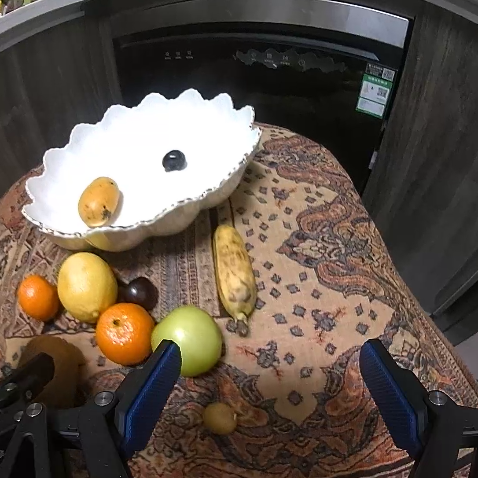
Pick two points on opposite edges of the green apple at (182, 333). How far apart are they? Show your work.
Physical size ≈ 4.4 cm
Edge pixels: (164, 317), (215, 363)
Size in pixels = √((215 - 164)² + (363 - 317)²) = 69 px
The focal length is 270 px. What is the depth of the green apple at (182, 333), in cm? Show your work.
Depth = focal length × physical size / size in pixels = 270 × 4.4 / 69 = 17.2 cm
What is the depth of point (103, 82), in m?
0.457
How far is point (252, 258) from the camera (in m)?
0.247
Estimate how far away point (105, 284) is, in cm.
18.5
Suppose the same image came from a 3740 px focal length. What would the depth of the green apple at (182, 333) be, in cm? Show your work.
Depth = focal length × physical size / size in pixels = 3740 × 4.4 / 69 = 238.5 cm
